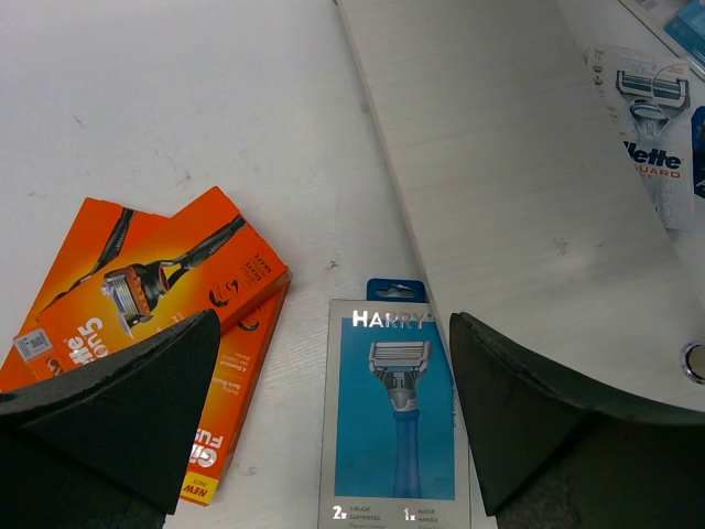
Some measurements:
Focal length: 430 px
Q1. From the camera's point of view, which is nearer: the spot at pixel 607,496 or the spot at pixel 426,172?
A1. spot at pixel 607,496

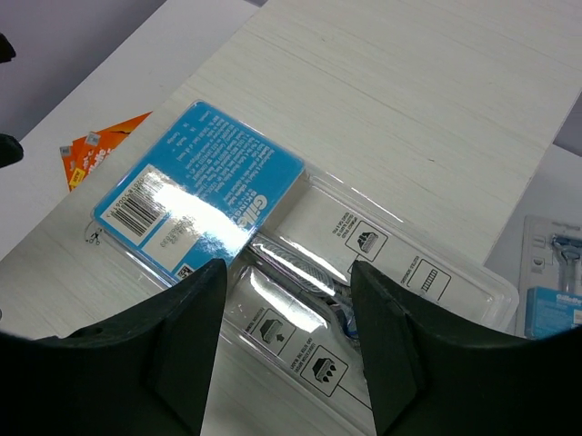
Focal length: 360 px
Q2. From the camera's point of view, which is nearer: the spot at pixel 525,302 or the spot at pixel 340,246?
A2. spot at pixel 340,246

